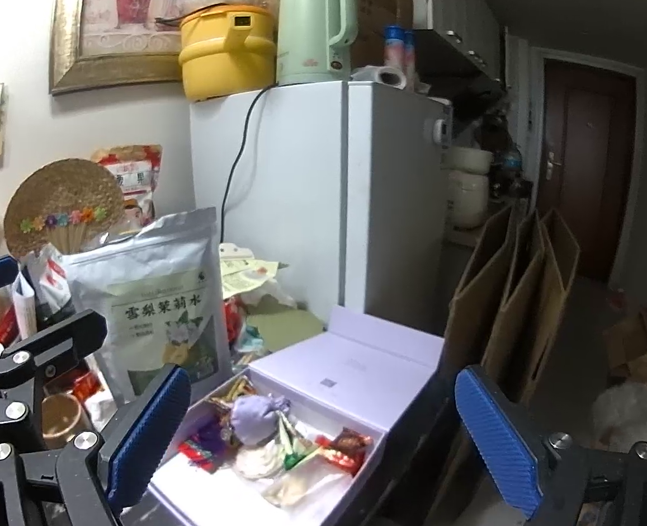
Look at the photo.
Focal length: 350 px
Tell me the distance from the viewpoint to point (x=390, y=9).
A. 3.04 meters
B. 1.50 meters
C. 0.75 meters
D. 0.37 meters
C.

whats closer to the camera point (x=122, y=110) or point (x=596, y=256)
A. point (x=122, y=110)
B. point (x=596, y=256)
A.

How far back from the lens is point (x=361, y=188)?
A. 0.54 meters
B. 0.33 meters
A.

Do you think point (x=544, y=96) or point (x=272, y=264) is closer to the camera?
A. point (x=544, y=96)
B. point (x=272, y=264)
B.

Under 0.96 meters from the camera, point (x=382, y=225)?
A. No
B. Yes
B.

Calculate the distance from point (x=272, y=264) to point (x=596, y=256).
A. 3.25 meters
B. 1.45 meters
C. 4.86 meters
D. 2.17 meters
A.

